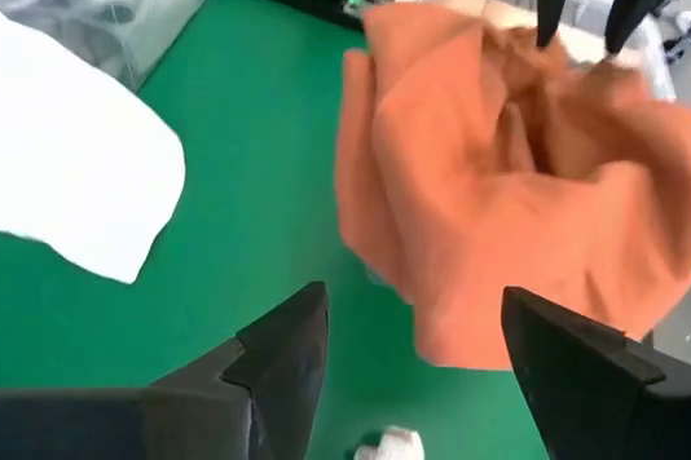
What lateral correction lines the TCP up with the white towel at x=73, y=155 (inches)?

Left 9.7 in

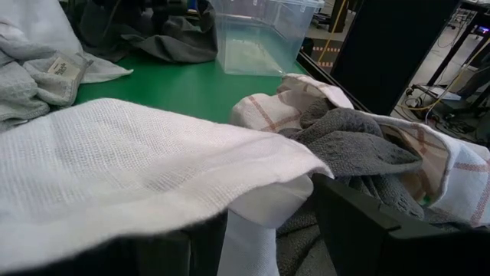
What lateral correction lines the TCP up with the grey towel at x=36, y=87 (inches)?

Left 10.8 in

